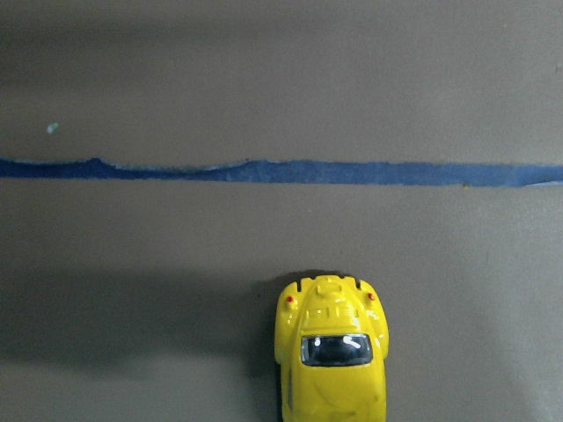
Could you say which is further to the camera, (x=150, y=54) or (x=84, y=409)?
(x=84, y=409)

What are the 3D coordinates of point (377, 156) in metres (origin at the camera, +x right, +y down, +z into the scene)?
(0.041, -0.023, 0.173)

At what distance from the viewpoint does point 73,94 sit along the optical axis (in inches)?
6.63

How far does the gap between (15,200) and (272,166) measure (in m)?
0.111

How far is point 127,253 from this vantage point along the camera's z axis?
179mm

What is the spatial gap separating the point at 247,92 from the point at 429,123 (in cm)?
7.8

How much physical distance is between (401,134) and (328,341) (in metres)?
0.090

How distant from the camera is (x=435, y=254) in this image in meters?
0.180

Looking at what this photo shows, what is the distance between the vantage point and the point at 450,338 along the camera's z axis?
18.6 centimetres

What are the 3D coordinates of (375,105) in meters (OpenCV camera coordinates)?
(0.039, -0.044, 0.170)

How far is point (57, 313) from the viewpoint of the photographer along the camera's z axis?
18.2cm

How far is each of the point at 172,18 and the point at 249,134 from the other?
0.055m

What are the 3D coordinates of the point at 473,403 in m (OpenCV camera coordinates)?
(0.090, 0.091, 0.190)

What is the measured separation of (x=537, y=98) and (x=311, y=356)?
141 mm

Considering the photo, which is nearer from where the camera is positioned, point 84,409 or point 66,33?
point 66,33

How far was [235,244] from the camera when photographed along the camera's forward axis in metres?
0.179

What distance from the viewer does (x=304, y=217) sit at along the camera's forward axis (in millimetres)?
177

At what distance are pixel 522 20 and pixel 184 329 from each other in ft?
0.640

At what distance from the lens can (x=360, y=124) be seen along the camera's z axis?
172 mm

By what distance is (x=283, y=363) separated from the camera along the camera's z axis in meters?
0.160

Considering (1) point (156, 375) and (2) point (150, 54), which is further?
(1) point (156, 375)
